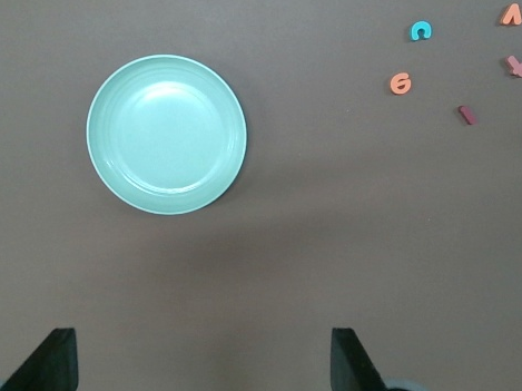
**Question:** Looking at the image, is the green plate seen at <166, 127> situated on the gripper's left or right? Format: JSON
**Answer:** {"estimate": "left"}

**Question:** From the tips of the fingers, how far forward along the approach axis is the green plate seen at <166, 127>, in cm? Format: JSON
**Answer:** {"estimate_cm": 39.1}

